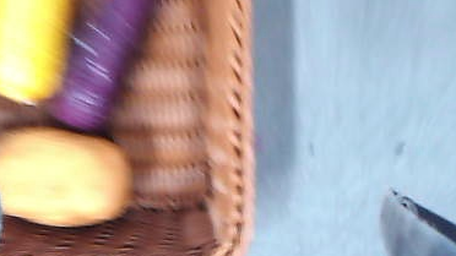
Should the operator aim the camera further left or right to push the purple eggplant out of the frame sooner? right
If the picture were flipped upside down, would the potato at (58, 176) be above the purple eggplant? yes
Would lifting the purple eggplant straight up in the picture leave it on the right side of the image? no
